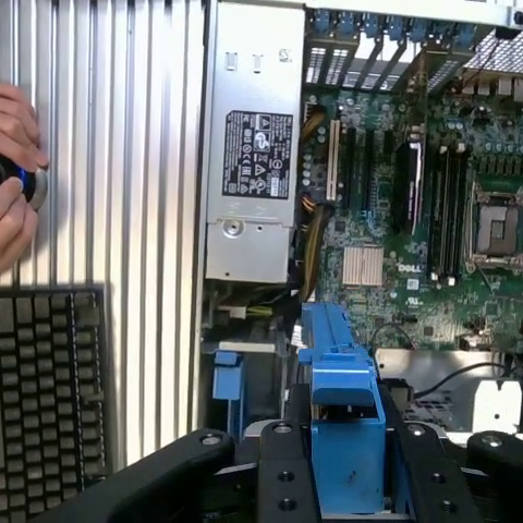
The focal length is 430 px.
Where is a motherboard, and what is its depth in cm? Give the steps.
Pixel: (449, 185)
Edges: (438, 95), (438, 349)
Span in the image = 349 - 95 = 254 px
Real span: about 29.1 cm
Distance from the camera = focal length * real span / span in the image = 430 * 29.1 / 254 = 49.3 cm
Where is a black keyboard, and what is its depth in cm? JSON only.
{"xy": [44, 337], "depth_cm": 45.8}
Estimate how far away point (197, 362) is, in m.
0.328
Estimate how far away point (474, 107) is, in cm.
48.3
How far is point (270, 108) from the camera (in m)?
0.324
